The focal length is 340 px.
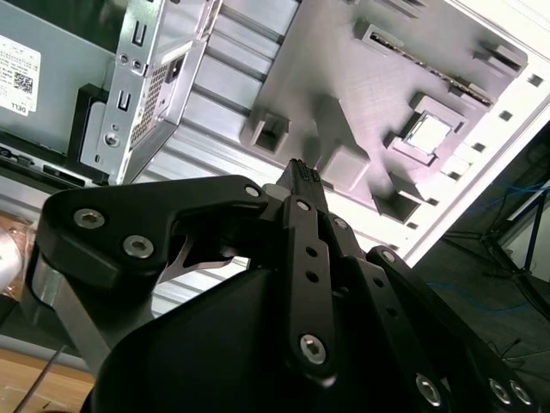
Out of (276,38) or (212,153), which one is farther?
(212,153)

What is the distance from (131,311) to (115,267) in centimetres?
1.3

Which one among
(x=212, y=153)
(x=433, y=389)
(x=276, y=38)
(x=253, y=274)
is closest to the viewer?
(x=433, y=389)

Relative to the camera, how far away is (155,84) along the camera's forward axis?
26.6 cm

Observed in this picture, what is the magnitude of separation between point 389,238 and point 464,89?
0.205m

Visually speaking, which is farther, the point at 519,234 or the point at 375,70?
the point at 519,234

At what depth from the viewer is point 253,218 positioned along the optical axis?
0.377 ft

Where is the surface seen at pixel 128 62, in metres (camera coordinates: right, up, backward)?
(-0.077, 0.075, -0.177)

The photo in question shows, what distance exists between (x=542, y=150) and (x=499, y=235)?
1.166 feet

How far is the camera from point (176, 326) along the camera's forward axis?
0.064 meters

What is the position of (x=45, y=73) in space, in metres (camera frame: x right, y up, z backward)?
(-0.133, 0.076, -0.195)

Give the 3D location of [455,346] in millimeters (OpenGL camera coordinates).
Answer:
(48, -38, -89)

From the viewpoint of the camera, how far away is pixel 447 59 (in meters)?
0.323

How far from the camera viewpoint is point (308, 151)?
14.97 inches

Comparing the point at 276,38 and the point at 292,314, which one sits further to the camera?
the point at 276,38

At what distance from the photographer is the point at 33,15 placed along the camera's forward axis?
7.12 inches

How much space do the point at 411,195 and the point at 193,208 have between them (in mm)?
313

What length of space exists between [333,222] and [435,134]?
0.276 m

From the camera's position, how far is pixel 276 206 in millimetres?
127

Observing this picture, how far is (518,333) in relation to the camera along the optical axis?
5.912 ft

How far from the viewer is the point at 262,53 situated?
333mm

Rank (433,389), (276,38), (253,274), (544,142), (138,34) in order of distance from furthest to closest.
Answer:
(544,142), (276,38), (138,34), (253,274), (433,389)

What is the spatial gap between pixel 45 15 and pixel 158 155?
0.213 meters
